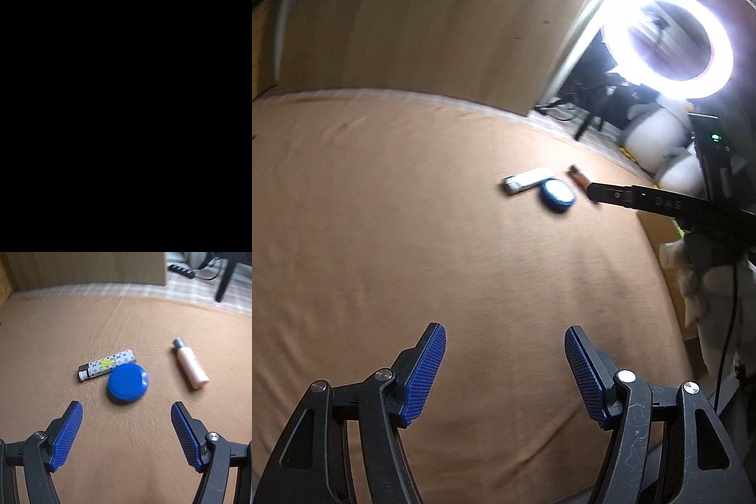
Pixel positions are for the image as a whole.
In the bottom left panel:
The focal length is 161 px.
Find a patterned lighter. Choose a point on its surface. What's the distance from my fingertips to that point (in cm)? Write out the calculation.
Where the fingertips would meet: pixel (127, 405), depth: about 12.9 cm
Patterned lighter: pixel (107, 364), depth: about 21.7 cm
Ahead = object depth - fingertip depth = 21.7 - 12.9 = 8.8 cm
Right of the fingertips: about -2.6 cm
Down from the fingertips: about -3.2 cm
Total distance = sqrt(ahead^2 + right^2 + down^2) = sqrt(8.8^2 + (-2.6)^2 + (-3.2)^2) = 9.7 cm
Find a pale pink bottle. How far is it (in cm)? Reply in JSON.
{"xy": [190, 363], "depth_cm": 18.7}
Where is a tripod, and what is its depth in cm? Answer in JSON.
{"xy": [226, 273], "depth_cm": 22.4}
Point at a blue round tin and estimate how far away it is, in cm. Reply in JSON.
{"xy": [127, 384], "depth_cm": 19.5}
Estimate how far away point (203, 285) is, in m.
0.293
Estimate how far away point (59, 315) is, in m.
0.319
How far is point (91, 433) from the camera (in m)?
0.175
